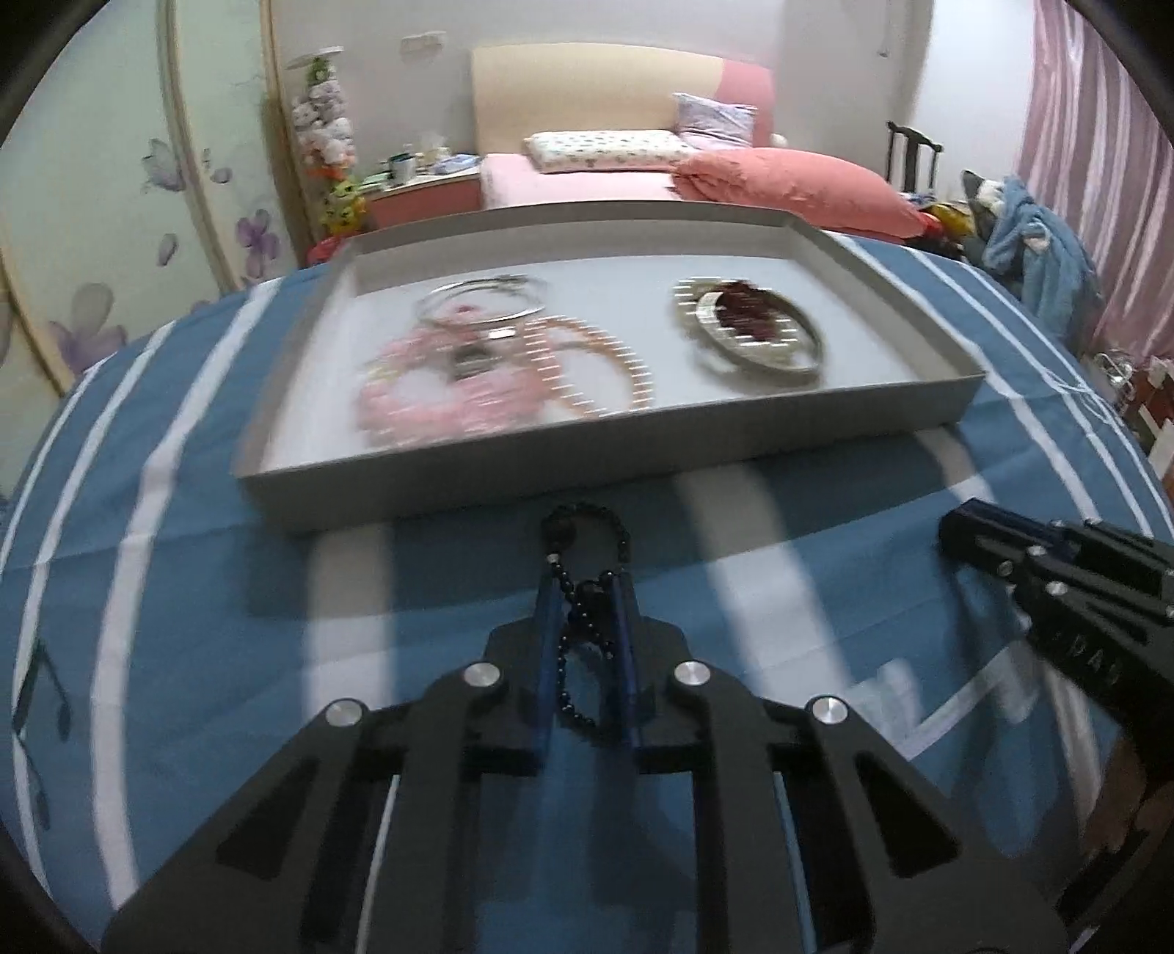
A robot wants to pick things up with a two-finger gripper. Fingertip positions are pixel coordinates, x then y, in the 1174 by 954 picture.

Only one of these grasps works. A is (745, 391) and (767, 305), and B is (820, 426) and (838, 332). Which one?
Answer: A

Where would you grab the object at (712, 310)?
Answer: [[674, 314], [842, 373]]

